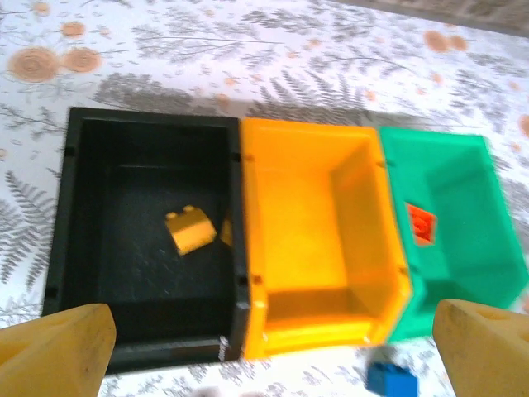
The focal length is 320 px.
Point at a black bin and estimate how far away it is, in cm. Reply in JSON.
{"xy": [135, 167], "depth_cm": 29.3}
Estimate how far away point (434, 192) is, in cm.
35.9
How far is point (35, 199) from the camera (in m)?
0.268
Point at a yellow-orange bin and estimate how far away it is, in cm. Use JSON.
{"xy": [329, 280], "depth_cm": 30.5}
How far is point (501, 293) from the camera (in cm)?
28.6
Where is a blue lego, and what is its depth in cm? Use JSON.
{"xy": [388, 380], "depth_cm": 26.1}
